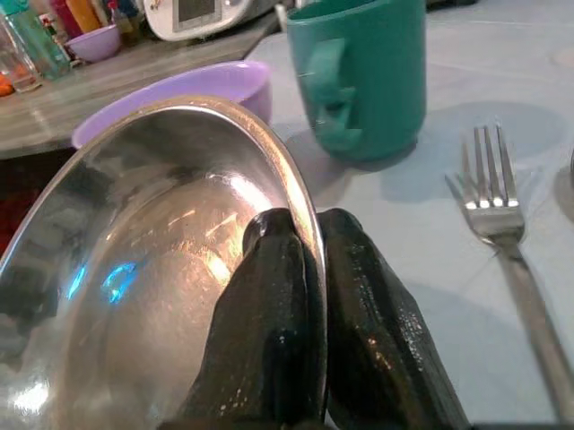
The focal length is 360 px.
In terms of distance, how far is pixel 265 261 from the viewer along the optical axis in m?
0.069

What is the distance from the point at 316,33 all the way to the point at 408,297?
139mm

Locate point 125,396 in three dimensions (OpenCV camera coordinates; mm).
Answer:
(-61, 71, 137)

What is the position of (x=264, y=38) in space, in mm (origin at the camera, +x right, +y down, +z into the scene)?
(-41, -309, 650)

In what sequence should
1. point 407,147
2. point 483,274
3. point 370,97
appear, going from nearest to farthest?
point 483,274, point 370,97, point 407,147

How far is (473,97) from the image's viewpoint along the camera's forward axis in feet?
0.819

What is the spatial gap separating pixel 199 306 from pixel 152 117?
7.2cm

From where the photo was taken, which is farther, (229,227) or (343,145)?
(343,145)

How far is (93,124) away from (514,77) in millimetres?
303

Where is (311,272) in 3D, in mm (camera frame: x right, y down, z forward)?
(5, 12, 72)

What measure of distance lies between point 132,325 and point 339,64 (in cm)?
14.5

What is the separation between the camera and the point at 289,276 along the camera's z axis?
6.6 centimetres

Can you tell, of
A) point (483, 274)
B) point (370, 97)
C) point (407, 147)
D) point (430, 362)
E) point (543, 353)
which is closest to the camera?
point (430, 362)

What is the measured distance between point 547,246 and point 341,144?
3.77 inches

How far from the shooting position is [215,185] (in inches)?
5.79

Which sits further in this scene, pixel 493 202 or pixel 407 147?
pixel 407 147

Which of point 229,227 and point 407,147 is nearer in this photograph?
point 229,227

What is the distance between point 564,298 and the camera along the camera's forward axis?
12.0 cm

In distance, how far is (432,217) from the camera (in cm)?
16.7

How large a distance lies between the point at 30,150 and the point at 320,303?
1.877ft

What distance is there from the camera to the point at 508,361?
110mm

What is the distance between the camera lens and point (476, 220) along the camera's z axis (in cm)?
15.5

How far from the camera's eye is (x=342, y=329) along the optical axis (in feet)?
0.203
